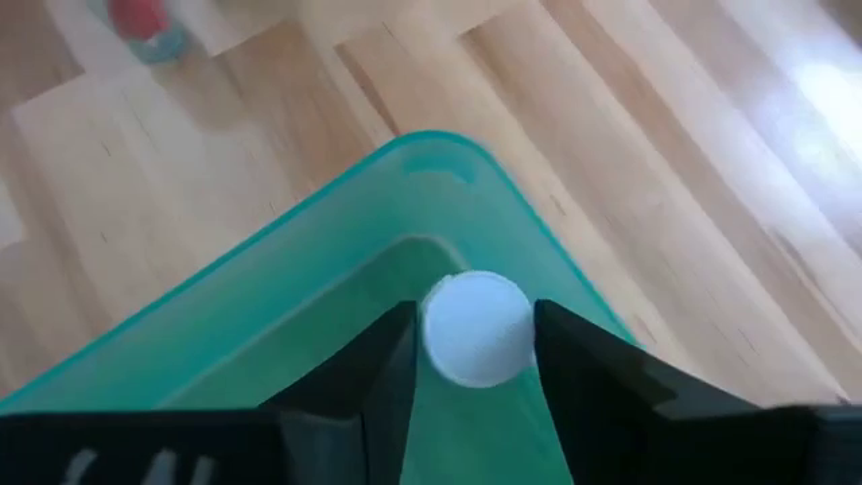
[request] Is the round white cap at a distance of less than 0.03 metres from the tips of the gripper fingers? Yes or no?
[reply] yes
